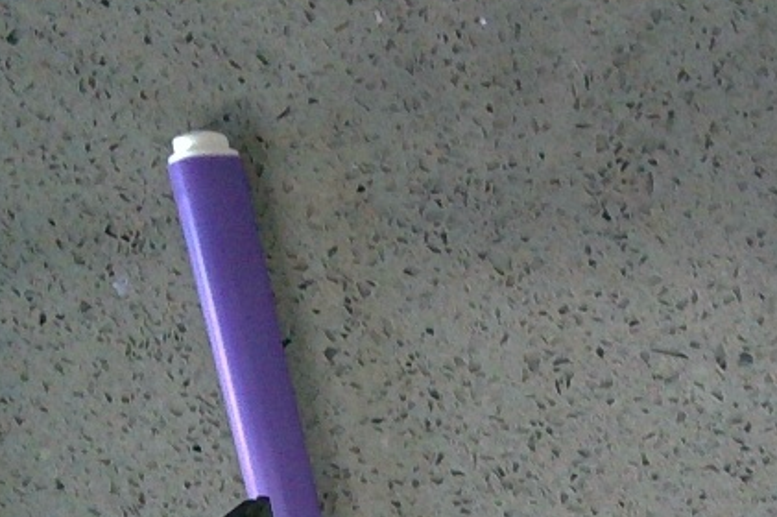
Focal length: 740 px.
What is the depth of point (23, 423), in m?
0.176
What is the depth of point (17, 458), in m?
0.177
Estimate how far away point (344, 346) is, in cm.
17.2
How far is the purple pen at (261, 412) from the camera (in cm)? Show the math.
Actual size ≈ 1.5 cm
Endpoints: (230, 420), (296, 404)
Size in the image = sqrt((296 - 230)^2 + (420 - 404)^2) = 68 px
Distance from the camera = focal length * actual size / size in the image = 740 * 1.5 / 68 = 16.3 cm
